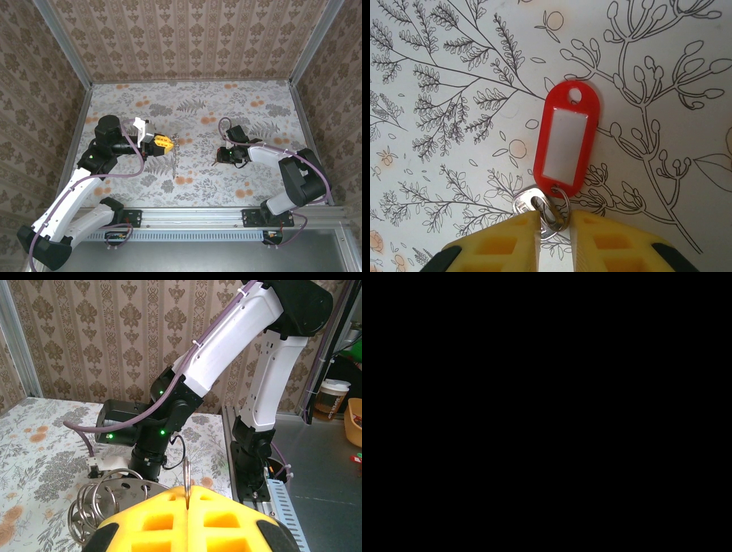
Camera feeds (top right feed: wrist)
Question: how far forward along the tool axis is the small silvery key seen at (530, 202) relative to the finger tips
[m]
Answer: roughly 0.010 m

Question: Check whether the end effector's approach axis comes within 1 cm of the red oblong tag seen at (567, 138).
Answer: no

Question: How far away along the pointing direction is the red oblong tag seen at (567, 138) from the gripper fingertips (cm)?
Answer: roughly 1.1 cm

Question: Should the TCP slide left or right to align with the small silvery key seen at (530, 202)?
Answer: left

